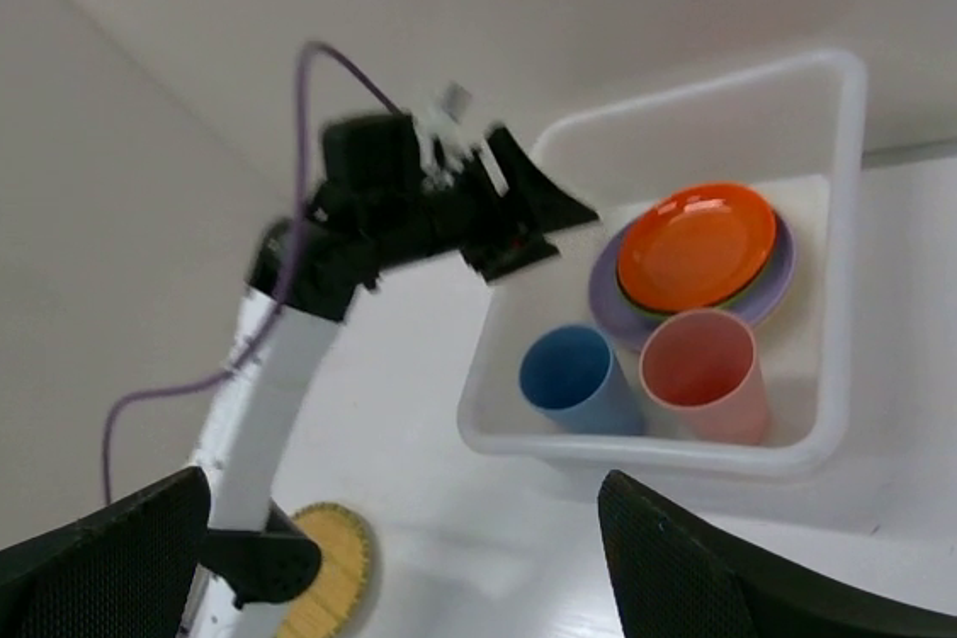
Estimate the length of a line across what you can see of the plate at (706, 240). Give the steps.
True size ≈ 14.9 cm
Opposite edges: (618, 261), (773, 233)
Apparent size = √((773 - 618)² + (261 - 233)²) = 158 px
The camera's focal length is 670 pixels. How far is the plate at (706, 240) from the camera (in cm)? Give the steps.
Distance from the camera = focal length · true size / apparent size = 670 · 14.9 / 158 = 63.2 cm
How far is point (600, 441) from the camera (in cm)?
52.7
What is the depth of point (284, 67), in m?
0.786
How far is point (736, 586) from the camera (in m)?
0.083
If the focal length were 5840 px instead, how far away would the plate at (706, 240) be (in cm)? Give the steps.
Distance from the camera = focal length · true size / apparent size = 5840 · 14.9 / 158 = 550.7 cm
